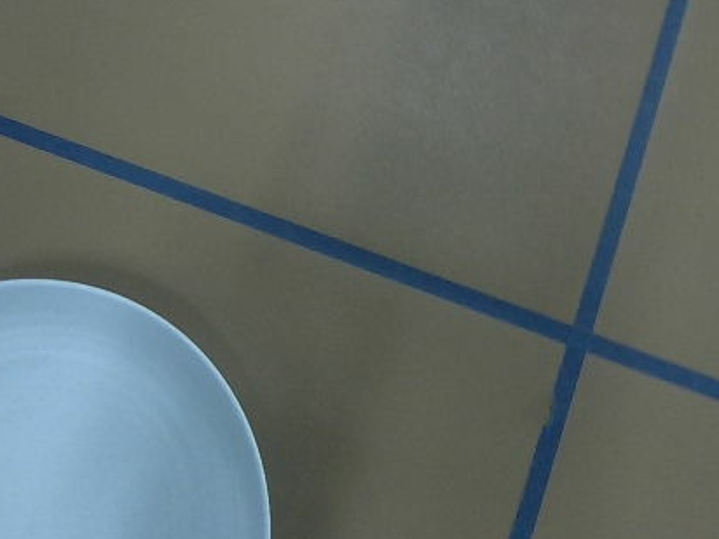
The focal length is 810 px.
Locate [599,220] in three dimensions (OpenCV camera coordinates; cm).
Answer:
(12.3, -2.6, 42.2)

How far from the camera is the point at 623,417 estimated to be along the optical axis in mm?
406

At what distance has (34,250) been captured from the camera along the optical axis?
40.4 centimetres

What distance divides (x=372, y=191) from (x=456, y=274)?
0.061m

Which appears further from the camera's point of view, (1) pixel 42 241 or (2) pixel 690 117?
(2) pixel 690 117

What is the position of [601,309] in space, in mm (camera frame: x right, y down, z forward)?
(121, 20, 414)

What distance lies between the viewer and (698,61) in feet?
1.441

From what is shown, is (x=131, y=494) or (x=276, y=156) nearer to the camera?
(x=131, y=494)

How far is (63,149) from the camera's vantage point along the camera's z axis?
1.355ft

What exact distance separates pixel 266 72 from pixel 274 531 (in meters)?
0.233

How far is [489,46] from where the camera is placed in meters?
0.434

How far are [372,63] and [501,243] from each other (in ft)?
0.387

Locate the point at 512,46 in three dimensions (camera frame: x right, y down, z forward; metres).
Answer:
(0.083, -0.121, 0.434)

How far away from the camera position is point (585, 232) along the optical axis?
42.0cm

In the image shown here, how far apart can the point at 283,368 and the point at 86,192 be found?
0.137 meters

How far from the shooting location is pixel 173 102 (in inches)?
16.55

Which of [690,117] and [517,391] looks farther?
[690,117]

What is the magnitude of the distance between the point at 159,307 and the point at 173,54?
13.7 centimetres

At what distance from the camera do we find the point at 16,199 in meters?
0.408

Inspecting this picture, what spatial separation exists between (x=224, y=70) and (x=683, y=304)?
26.6 cm

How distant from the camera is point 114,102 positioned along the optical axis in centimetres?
41.9
